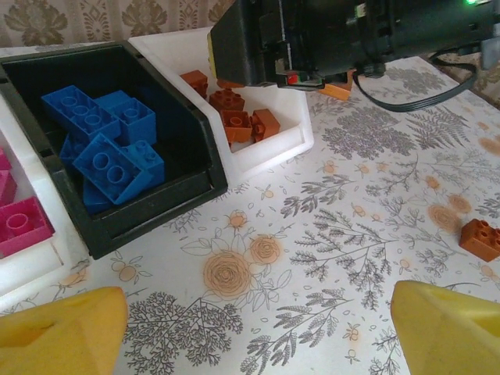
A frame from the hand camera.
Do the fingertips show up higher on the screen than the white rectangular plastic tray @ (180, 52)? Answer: no
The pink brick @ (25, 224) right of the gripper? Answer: no
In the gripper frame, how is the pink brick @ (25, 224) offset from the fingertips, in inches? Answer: left by 6.6 inches; down by 1.9 inches; forward by 4.5 inches
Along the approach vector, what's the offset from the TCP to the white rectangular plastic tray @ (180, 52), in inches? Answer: 12.0 inches
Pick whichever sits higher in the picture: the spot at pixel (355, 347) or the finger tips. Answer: the finger tips
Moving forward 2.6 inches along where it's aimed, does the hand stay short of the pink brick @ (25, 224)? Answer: yes
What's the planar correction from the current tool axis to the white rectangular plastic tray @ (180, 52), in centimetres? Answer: left by 8.5 centimetres; up by 6.0 centimetres
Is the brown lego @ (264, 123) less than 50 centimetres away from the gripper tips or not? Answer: yes
